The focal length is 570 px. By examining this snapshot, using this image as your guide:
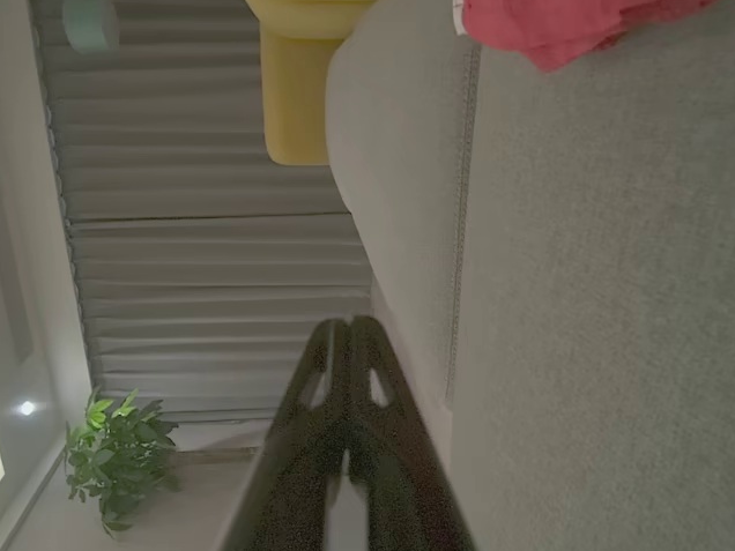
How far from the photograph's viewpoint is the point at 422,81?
63.2 centimetres

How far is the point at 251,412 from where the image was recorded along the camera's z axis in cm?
429.0

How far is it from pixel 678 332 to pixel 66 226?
4091 millimetres

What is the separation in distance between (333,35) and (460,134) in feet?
6.27

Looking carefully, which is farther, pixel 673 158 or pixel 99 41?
pixel 99 41

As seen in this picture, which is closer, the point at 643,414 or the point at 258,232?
the point at 643,414

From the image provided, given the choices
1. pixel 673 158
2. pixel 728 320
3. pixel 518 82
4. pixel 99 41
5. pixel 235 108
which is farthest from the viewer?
pixel 235 108

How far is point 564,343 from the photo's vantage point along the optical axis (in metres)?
0.24

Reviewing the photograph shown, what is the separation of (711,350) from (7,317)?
403.6 cm

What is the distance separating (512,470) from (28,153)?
12.843ft

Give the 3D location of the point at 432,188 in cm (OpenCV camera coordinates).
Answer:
(7.0, -9.4, 62.2)

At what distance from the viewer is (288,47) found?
2664 mm

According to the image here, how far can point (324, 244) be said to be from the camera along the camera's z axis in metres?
3.95

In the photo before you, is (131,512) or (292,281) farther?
(292,281)

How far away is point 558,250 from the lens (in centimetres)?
24.7

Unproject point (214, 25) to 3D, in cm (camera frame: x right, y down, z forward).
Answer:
(-93.9, -152.8, 346.2)

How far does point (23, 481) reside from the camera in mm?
3558

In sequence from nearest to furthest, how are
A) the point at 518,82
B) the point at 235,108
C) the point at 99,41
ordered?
the point at 518,82, the point at 99,41, the point at 235,108

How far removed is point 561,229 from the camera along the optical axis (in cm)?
24.5

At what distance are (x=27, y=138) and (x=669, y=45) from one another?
156.61 inches

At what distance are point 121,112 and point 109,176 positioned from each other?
0.42m

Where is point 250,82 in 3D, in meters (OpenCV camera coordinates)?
(-0.740, -1.214, 3.569)

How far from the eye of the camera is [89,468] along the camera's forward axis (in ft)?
11.29
